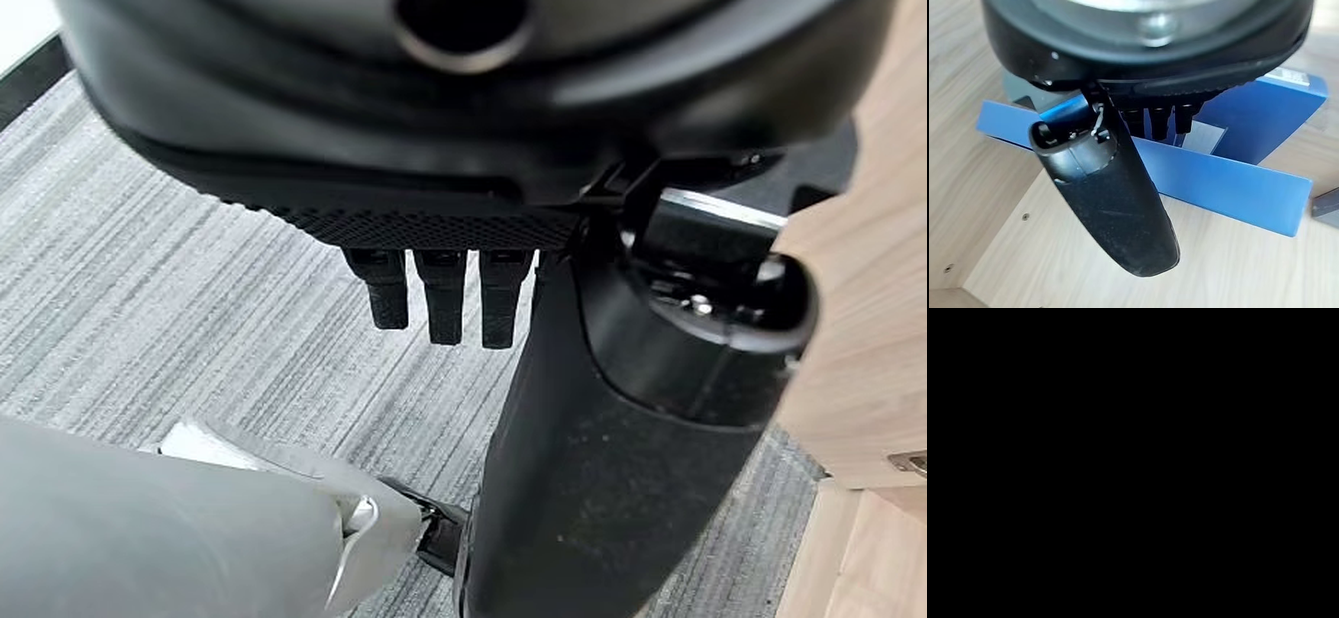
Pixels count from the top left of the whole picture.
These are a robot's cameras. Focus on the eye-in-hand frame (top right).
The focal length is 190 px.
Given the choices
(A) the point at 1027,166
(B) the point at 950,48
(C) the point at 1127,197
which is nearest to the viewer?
(C) the point at 1127,197

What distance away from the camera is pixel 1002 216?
1.054ft

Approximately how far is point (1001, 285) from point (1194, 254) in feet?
0.954

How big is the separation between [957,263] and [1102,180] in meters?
0.359

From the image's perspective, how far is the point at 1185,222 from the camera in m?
0.283

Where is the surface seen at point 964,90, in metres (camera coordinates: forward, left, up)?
(0.209, 0.182, 0.075)

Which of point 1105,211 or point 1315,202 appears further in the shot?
point 1315,202

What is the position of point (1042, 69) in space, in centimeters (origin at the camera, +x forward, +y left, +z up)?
(5.1, 2.4, 2.3)

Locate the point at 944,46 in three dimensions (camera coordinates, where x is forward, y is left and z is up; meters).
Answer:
(0.184, 0.182, 0.108)

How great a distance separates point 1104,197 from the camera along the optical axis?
6.5cm

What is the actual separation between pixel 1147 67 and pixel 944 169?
0.927 ft

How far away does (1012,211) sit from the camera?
33.6cm

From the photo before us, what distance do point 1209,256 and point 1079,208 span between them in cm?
25.7

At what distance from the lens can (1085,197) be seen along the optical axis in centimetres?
6.4

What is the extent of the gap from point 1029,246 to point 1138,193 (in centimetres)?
31.8

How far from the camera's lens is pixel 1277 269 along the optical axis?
249mm

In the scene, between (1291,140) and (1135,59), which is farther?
(1291,140)

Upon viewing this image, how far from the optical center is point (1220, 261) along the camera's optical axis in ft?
0.847

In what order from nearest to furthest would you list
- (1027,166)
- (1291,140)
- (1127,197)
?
(1127,197) < (1291,140) < (1027,166)

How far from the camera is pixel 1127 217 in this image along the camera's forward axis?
71 mm

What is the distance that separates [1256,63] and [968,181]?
32.4 centimetres

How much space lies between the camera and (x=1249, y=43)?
46mm

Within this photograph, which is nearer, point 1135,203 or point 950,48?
point 1135,203
